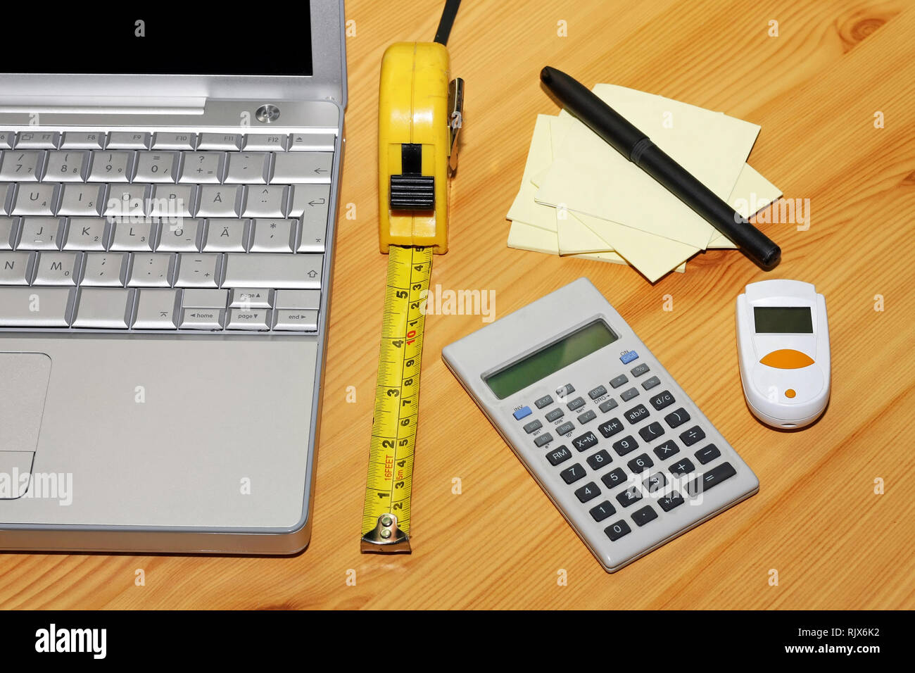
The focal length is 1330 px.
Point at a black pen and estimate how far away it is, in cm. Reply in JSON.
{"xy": [661, 167], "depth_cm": 67.5}
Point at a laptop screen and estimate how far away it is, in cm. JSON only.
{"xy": [165, 41], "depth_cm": 65.3}
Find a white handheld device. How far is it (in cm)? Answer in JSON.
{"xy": [784, 352], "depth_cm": 62.1}
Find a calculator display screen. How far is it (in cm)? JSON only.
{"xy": [550, 359], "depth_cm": 63.2}
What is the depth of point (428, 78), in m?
0.645
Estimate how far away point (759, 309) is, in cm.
63.6
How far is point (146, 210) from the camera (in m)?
0.646
